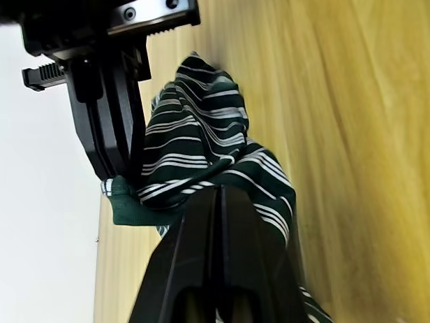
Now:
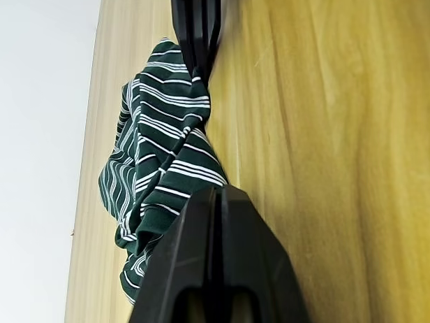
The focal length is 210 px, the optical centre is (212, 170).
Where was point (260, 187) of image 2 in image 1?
[317, 186]
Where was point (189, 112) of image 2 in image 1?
[231, 121]
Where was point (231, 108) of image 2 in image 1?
[277, 114]
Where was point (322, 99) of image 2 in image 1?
[380, 103]
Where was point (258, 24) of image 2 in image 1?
[302, 36]
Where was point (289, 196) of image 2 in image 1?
[350, 192]
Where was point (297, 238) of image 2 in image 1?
[363, 231]
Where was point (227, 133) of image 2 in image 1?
[274, 137]
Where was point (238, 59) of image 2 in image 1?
[281, 68]
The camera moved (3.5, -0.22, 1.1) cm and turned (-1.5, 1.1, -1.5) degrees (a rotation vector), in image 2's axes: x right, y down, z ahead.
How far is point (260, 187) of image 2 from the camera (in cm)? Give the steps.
Same point in image 1: (317, 186)
Lens distortion: small
Without the rotation = (317, 186) rotated by (1.5, -1.1, 1.5) degrees = (311, 183)
Shift in x = 311 − 260 = 51 px
Pixels from centre = 311 − 212 = 99 px
Depth = (focal length × move right − pixels from centre × move ahead) / shift = (210 × 3.5 − 99 × 1.1) / 51 = (735 − 108.9) / 51 = 626.1 / 51 = 12.3 cm
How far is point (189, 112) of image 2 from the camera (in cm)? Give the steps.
Same point in image 1: (231, 121)
Lens distortion: small
Without the rotation = (231, 121) rotated by (1.5, -1.1, 1.5) degrees = (228, 116)
Shift in x = 228 − 189 = 39 px
Pixels from centre = 228 − 212 = 16 px
Depth = (focal length × move right − pixels from centre × move ahead) / shift = (210 × 3.5 − 16 × 1.1) / 39 = (735 − 17.6) / 39 = 717.4 / 39 = 18.4 cm
